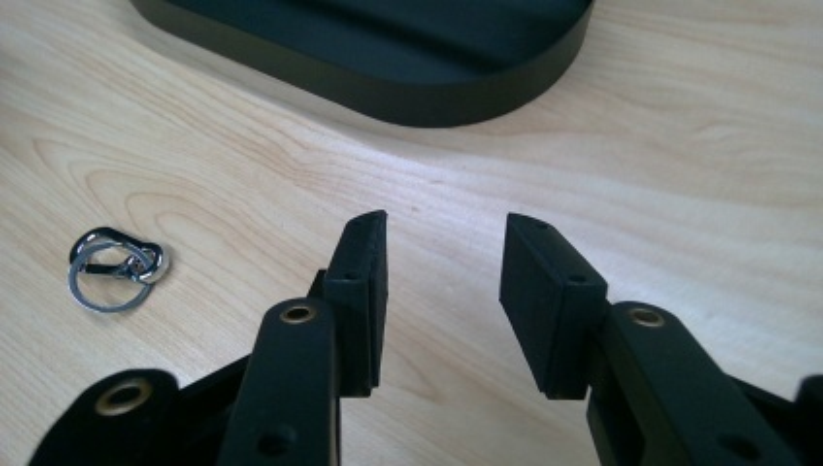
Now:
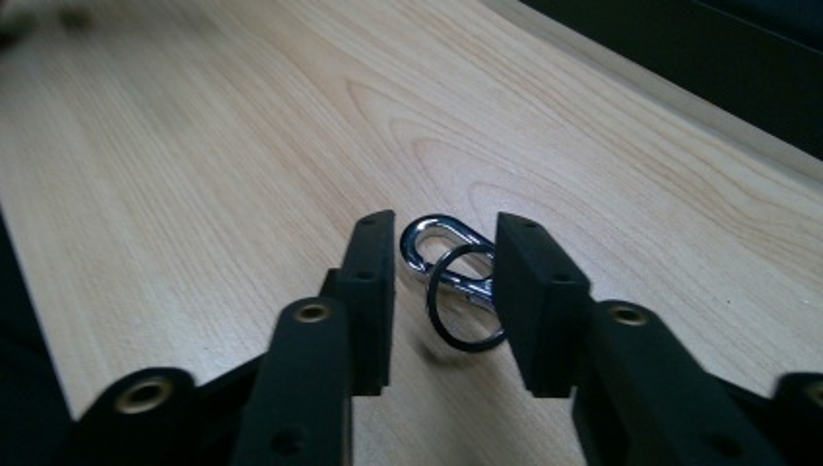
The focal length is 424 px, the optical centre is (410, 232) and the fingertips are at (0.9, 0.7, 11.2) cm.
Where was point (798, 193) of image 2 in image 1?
[333, 137]
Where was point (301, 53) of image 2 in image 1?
out of view
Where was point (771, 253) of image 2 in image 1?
[311, 184]
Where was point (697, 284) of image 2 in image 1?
[265, 219]
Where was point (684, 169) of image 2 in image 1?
[266, 141]
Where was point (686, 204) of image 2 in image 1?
[265, 167]
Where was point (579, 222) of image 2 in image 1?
[197, 202]
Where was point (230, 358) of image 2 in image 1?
out of view
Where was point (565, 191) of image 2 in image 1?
[190, 182]
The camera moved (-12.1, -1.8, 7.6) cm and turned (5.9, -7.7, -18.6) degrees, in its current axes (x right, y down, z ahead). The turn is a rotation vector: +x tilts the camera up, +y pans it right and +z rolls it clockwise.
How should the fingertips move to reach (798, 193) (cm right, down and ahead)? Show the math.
In image 1: (333, 137)
Lens distortion: small
Corrected for the turn = (333, 137) rotated by (-5.9, 7.7, 18.6) degrees = (417, 172)
Disparity in x = 417 - 798 = -381 px
Pixels from centre = 417 - 410 = 7 px
Depth = (focal length * move right - pixels from centre * move ahead) / disparity = (424 * (-12.1) - 7 * 7.6) / (-381) = (-5130.4 - 53.2) / (-381) = -5183.6 / (-381) = 13.6 cm
Right of the camera ≈ 12.6 cm
Down from the camera ≈ -1.3 cm
Offset = (right, down, depth) - fingertips = (12.6, -1.3, 13.6) - (0.9, 0.7, 11.2) = (11.7, -2.0, 2.4) cm
Between the fingers? no
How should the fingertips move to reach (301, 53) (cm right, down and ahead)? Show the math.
In image 1: out of view, so can't triangulate
Depth ≈ 19.2 cm
Right of the camera = (x - centre x) * depth / focal length = (301 - 410) * 19.2 / 424 = -4.9 cm
Down from the camera = (y - centre y) * depth / focal length = (53 - 232) * 19.2 / 424 = -8.1 cm
Offset = (right, down, depth) - fingertips = (-4.9, -8.1, 19.2) - (0.9, 0.7, 11.2) = (-5.8, -8.8, 8.0) cm
Between the fingers? no
